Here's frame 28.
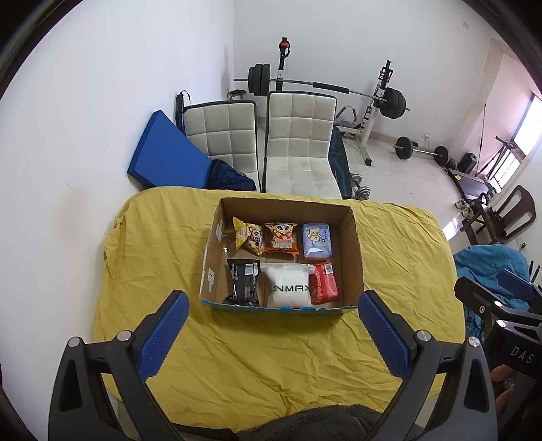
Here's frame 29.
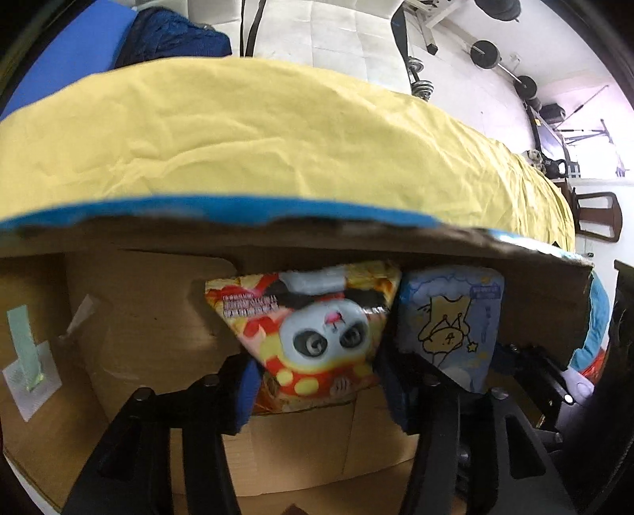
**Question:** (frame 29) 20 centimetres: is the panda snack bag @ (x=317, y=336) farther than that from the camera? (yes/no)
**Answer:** No

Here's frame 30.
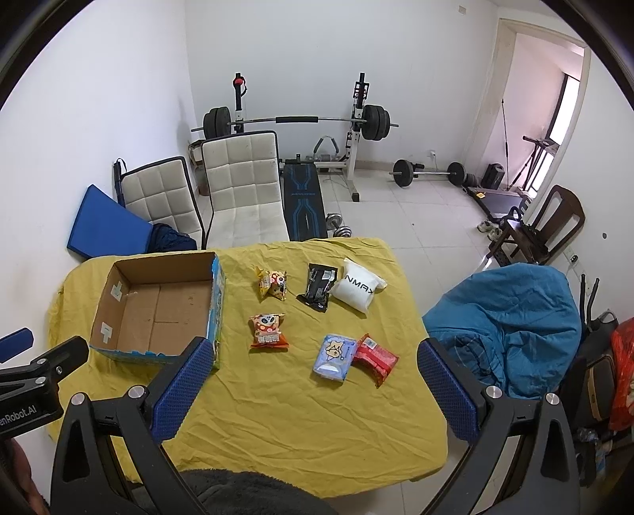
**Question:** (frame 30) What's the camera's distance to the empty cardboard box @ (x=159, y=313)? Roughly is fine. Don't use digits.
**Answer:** Fifty-five centimetres

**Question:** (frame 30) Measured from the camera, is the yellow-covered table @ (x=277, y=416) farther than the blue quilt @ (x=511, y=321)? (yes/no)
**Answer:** No

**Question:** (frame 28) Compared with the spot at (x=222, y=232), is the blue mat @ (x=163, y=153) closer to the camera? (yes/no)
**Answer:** No

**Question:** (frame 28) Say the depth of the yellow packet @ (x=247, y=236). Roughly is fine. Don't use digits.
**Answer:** Fifty centimetres

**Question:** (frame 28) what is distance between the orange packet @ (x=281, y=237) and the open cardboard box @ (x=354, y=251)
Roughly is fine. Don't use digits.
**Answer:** Eighteen centimetres

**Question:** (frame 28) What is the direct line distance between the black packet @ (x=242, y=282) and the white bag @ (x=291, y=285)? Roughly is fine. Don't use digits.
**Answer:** Twelve centimetres

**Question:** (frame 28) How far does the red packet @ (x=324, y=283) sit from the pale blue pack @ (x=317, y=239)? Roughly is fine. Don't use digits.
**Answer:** Twelve centimetres

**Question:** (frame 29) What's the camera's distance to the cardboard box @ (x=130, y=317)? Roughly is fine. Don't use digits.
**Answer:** Eleven centimetres

